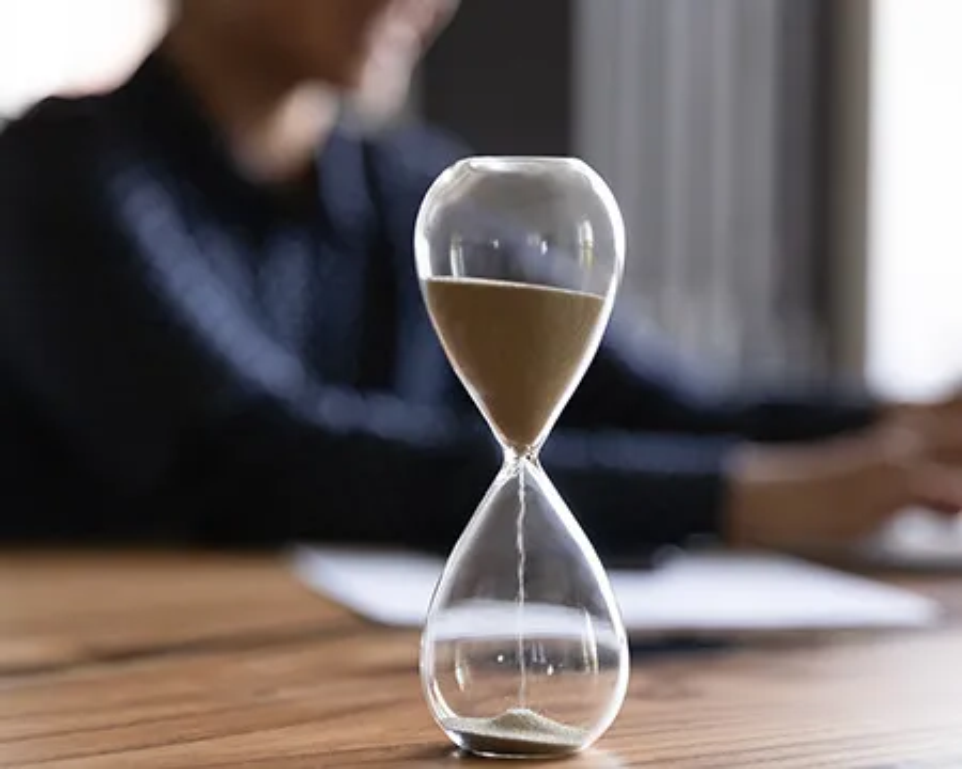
How long is the white paper sheet near 644,592 at its longest point (cm)? No need to be exact. Number only.
27
What is the longest dimension of the glass hourglass near 522,530 (cm)? No need to be exact. Number only.
18
Tell me the distance from the viewpoint to the white paper sheet near 644,592. [cm] No need to be exact. Number only.
112
